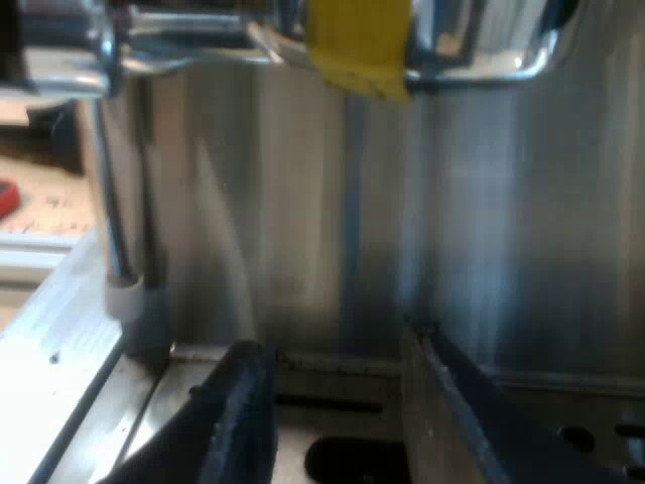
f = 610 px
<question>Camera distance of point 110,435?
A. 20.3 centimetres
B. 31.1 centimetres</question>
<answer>A.</answer>
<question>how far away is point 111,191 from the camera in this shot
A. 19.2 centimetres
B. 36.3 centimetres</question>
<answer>A.</answer>
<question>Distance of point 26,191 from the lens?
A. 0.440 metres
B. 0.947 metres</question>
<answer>A.</answer>
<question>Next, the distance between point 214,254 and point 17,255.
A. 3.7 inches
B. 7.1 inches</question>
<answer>B.</answer>
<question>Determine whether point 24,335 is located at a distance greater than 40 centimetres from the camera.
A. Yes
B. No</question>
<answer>B.</answer>
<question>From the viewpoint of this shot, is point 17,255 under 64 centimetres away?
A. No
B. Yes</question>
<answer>B.</answer>
